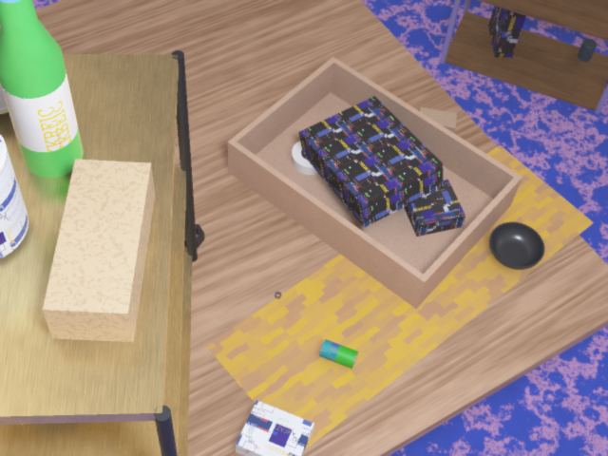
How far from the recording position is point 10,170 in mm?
808

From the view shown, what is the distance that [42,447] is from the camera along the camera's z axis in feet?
3.151

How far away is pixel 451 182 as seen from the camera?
147.9 cm

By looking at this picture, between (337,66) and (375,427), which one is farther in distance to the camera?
(337,66)

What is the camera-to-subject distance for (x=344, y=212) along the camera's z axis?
143.2cm

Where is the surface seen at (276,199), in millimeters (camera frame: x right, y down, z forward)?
(-42, -44, 1417)

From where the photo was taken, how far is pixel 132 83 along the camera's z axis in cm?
99.9

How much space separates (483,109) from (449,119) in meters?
1.329

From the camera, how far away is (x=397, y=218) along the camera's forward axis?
4.692 ft

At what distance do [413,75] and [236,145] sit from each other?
0.400m

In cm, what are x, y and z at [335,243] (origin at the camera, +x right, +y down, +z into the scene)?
(4.8, 2.4, 137.9)

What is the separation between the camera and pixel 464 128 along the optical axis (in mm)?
1554

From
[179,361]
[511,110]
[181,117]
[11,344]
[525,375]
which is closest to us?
[11,344]

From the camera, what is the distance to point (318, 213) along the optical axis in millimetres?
1356

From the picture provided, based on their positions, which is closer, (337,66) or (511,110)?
(337,66)

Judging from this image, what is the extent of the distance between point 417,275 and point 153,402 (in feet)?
1.926

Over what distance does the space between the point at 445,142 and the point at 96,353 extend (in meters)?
0.812
